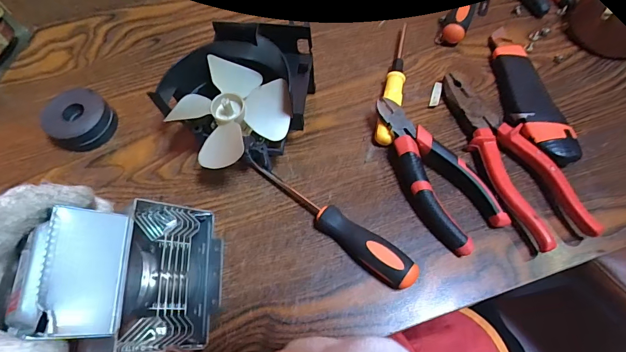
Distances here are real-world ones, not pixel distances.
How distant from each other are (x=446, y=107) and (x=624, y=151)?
17.3cm

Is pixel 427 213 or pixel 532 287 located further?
pixel 532 287

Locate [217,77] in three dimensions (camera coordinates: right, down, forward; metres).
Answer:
(-0.097, -0.100, 0.382)

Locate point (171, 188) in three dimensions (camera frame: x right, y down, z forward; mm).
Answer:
(-137, 12, 364)

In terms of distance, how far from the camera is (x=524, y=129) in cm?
35.5

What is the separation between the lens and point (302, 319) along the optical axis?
30.9cm

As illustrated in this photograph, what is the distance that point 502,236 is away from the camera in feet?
1.076

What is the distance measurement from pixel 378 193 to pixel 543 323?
88.1 cm

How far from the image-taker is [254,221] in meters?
0.347

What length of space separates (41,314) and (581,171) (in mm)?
432

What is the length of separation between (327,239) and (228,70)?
0.645ft

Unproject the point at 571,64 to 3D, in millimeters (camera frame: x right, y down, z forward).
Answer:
(281, -121, 409)

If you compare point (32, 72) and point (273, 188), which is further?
point (32, 72)

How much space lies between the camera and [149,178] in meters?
0.371

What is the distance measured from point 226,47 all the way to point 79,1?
0.288 meters

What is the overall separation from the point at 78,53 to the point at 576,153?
53.9 cm

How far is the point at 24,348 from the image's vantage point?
0.627ft

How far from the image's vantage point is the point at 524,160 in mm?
346

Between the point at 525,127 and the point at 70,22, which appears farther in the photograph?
the point at 70,22

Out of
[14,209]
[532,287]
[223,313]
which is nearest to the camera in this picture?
[14,209]

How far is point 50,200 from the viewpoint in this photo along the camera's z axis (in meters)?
0.217

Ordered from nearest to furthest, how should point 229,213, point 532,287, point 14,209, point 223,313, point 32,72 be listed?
1. point 14,209
2. point 223,313
3. point 229,213
4. point 32,72
5. point 532,287

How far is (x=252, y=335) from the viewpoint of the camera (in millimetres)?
306
